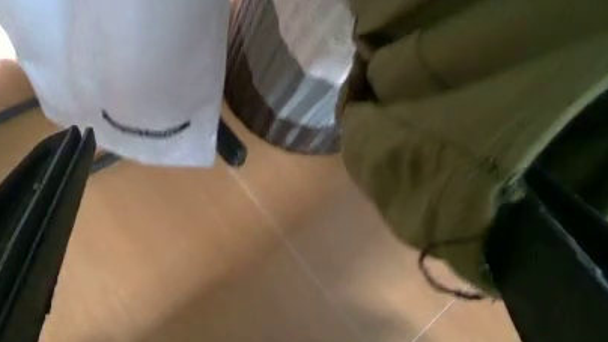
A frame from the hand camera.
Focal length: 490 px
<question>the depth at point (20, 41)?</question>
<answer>46.7 cm</answer>
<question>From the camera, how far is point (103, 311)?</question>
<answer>70.1 cm</answer>
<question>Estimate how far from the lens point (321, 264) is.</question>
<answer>85.3 cm</answer>
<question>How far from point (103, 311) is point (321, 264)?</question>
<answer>36.2 cm</answer>
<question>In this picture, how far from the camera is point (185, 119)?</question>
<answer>51.9 cm</answer>
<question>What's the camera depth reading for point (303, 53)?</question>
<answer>62.8 cm</answer>
